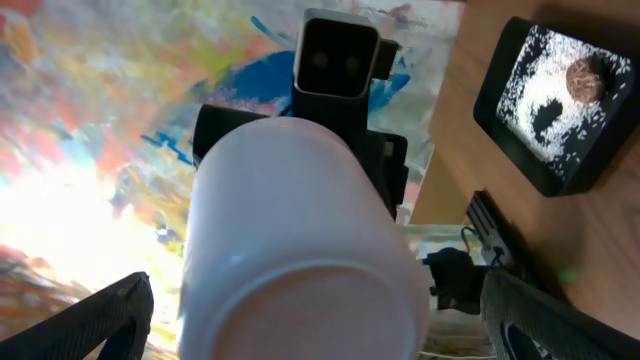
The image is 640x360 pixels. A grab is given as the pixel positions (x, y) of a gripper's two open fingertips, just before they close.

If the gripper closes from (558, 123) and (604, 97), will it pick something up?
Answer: No

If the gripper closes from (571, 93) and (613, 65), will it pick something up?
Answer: Yes

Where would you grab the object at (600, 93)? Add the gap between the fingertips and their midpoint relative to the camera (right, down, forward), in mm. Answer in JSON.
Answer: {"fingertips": [[586, 53], [595, 108]], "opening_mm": 76, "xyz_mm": [349, -125, 409]}

